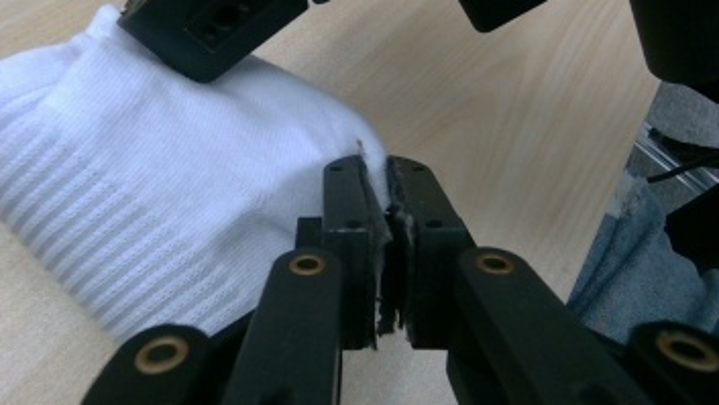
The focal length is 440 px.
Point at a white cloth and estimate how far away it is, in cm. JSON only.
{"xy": [149, 174], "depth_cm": 7.6}
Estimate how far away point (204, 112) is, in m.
0.095
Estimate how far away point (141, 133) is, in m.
0.079
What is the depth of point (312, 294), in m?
0.062
